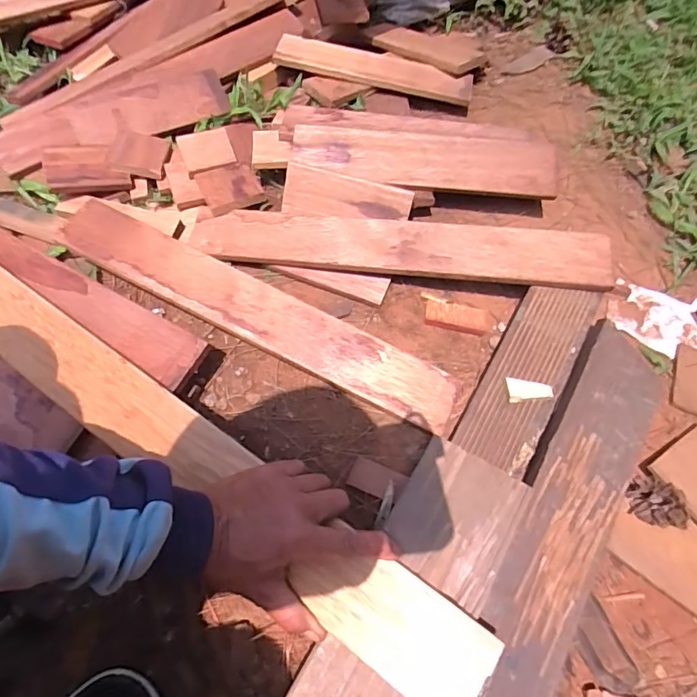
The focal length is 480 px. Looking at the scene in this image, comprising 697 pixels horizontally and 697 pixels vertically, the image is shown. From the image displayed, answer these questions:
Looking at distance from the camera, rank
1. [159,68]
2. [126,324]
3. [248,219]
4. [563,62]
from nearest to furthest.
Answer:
[126,324] < [248,219] < [159,68] < [563,62]

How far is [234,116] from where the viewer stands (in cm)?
63.6

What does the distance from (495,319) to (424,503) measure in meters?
0.233

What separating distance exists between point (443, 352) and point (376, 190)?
19.3 cm

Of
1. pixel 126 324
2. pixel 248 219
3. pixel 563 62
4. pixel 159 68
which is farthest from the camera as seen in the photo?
pixel 563 62

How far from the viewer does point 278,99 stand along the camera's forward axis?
0.652 m

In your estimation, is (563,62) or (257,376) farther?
(563,62)

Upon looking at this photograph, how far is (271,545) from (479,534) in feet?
0.530

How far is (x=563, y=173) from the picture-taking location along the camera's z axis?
635 mm

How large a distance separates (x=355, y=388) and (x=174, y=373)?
171 mm

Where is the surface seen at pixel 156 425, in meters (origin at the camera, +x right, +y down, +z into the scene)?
(-0.163, 0.066, 0.408)

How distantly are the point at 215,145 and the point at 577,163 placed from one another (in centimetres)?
47.9

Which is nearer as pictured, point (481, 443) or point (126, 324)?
point (481, 443)

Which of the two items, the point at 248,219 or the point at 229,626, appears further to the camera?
the point at 248,219

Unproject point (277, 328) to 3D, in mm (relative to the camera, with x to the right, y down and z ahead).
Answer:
(-73, -21, 488)

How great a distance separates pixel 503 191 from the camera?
21.86 inches

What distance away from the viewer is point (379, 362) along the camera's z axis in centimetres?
48.5

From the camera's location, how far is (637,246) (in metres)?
0.586

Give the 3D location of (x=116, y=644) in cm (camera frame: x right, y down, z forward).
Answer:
(-19.1, 24.4, 39.4)

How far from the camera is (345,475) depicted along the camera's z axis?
44.9cm

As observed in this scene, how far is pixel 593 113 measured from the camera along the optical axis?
2.291ft

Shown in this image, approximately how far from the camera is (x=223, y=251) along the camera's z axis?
52.7 cm

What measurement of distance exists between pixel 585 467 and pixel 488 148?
0.373 m
